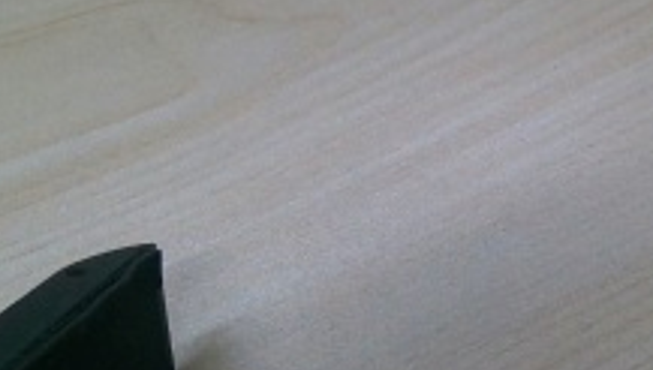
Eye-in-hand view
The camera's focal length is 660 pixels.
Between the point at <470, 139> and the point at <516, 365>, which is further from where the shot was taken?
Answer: The point at <470, 139>
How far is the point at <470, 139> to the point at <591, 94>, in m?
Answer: 0.025m
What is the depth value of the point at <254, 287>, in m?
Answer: 0.110m
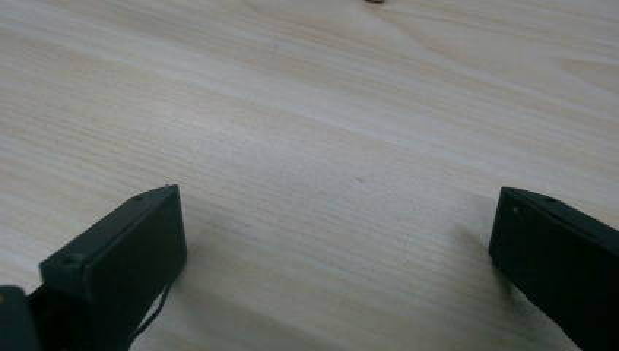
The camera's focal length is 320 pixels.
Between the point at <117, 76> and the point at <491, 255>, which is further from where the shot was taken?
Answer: The point at <117, 76>
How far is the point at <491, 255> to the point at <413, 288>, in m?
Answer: 0.027m
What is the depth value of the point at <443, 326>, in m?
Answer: 0.088m
